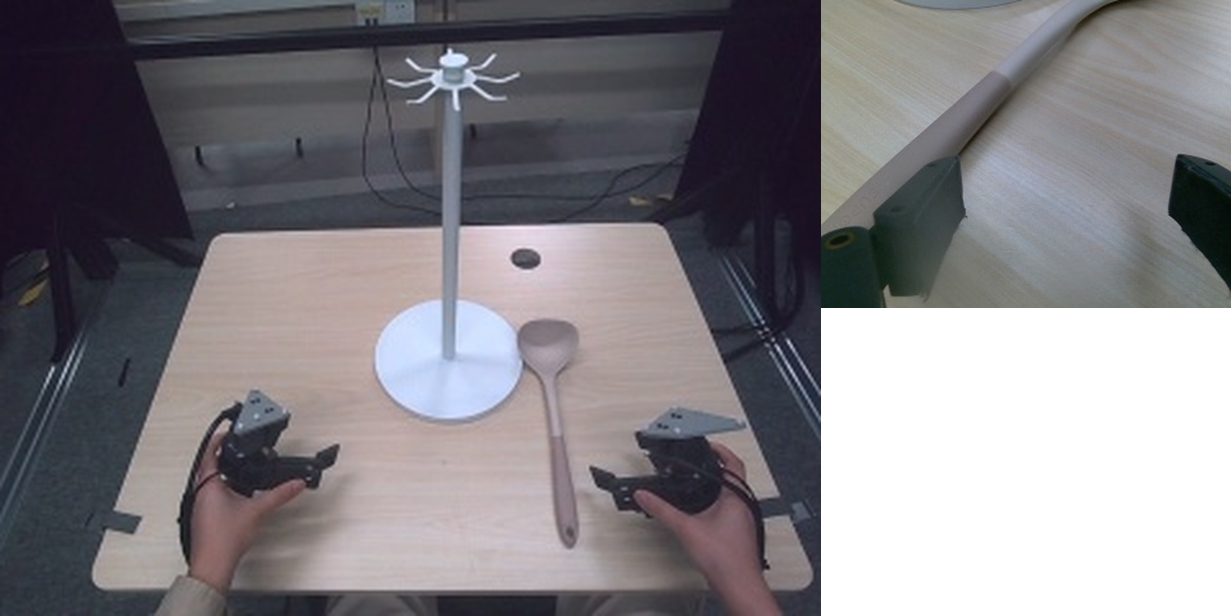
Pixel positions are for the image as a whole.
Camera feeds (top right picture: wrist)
From the viewpoint of this photo, the spot at (x=1111, y=267) is 11 cm away.
Given the spot at (x=1091, y=249) and the handle at (x=981, y=104), the farther one from the lens is the handle at (x=981, y=104).
The spot at (x=986, y=114) lies at a distance from the spot at (x=1091, y=249) of about 8 cm.
Measured in 3D, the distance from the spot at (x=997, y=59) to the handle at (x=981, y=104) is 5 cm.
